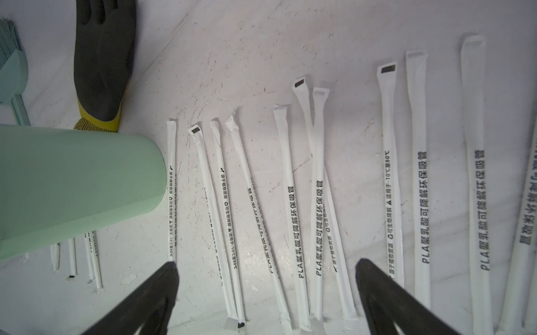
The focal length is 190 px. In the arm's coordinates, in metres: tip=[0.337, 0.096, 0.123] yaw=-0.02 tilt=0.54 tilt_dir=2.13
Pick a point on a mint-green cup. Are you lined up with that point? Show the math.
Mint-green cup: pixel (81, 180)
Going straight down, the gripper lands at: (297, 214)
Gap right in the image ≈ -0.176 m
Gap up in the image ≈ 0.035 m
Image right, in the arm's axes = (cos(yaw), sin(yaw)) = (cos(-0.02), sin(-0.02)) = (1.000, -0.020)
Image up, in the arm's axes = (-sin(yaw), cos(yaw)) = (0.020, 1.000)
Move = gap right · image right + gap up · image up = -0.176 · (1.000, -0.020) + 0.035 · (0.020, 1.000) = (-0.175, 0.039) m
New position = tip + move = (0.337, 0.096) + (-0.175, 0.039) = (0.162, 0.135) m
Length of the move = √((-0.175)² + 0.039²) = 0.179 m
Lined up (within 0.02 m)? 0.179 ≥ 0.02, so no
